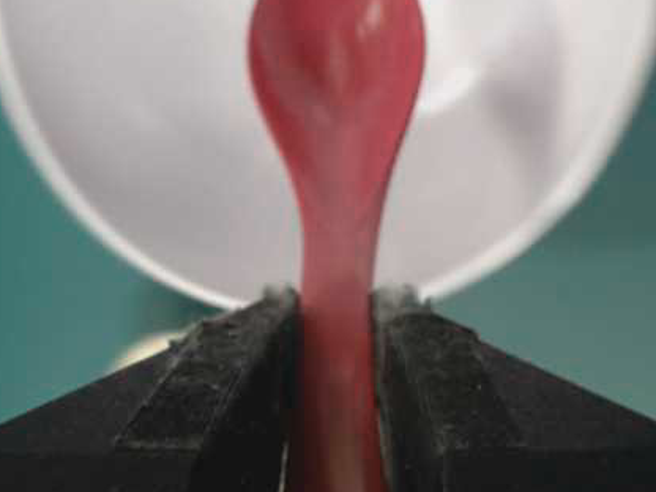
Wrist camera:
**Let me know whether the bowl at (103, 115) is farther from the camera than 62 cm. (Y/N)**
N

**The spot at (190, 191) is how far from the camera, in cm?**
25.8

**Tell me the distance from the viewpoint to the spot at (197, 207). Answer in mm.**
256

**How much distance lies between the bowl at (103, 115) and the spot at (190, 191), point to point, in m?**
0.028

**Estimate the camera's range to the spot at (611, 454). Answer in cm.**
8.2

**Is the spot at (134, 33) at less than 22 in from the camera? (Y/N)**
Y

